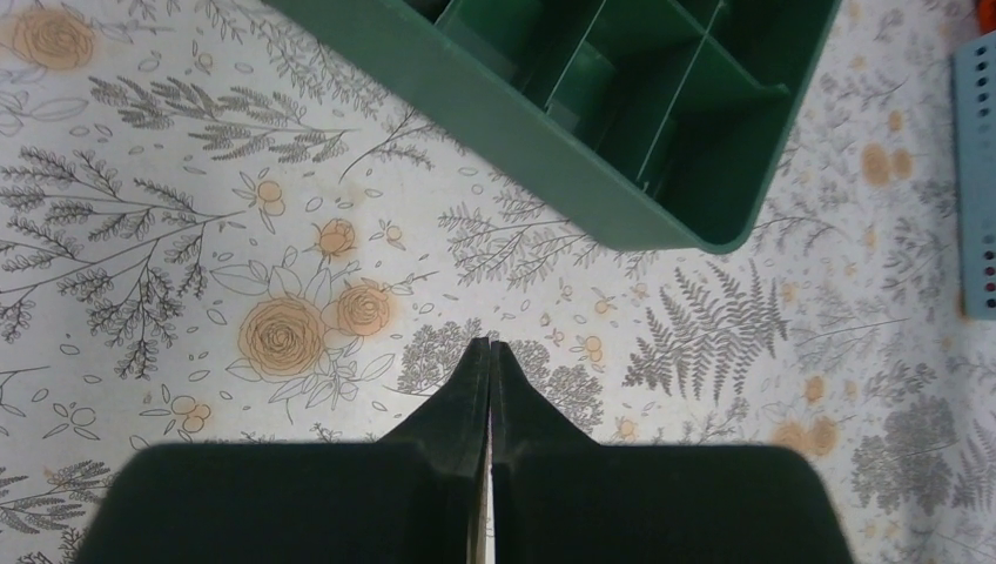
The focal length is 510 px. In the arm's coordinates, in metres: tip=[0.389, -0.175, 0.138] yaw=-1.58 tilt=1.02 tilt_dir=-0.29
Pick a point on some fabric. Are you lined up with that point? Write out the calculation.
Fabric: at (268, 252)
Spot straight below the gripper: (395, 342)
Error right in the image ≈ -0.063 m
Error up in the image ≈ 0.044 m
Image right, in the arm's axes = (cos(yaw), sin(yaw)) = (cos(-1.58), sin(-1.58)) = (-0.009, -1.000)
Image up, in the arm's axes = (-sin(yaw), cos(yaw)) = (1.000, -0.009)
Move = error right × image right + error up × image up = -0.063 × (-0.009, -1.000) + 0.044 × (1.000, -0.009) = (0.045, 0.063) m
Target = tip + move = (0.389, -0.175) + (0.045, 0.063) = (0.434, -0.112) m
Distance to move = √(0.045² + 0.063²) = 0.077 m
Lined up (within 0.02 m)? 0.077 ≥ 0.02, so no
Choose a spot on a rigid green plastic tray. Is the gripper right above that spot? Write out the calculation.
Rigid green plastic tray: at (624, 100)
Spot straight below the gripper: (395, 342)
Error right in the image ≈ 0.135 m
Error up in the image ≈ 0.150 m
Image right, in the arm's axes = (cos(yaw), sin(yaw)) = (cos(-1.58), sin(-1.58)) = (-0.009, -1.000)
Image up, in the arm's axes = (-sin(yaw), cos(yaw)) = (1.000, -0.009)
Move = error right × image right + error up × image up = 0.135 × (-0.009, -1.000) + 0.150 × (1.000, -0.009) = (0.149, -0.136) m
Target = tip + move = (0.389, -0.175) + (0.149, -0.136) = (0.538, -0.311) m
Distance to move = √(0.149² + (-0.136)²) = 0.202 m
Lined up (within 0.02 m)? 0.202 ≥ 0.02, so no
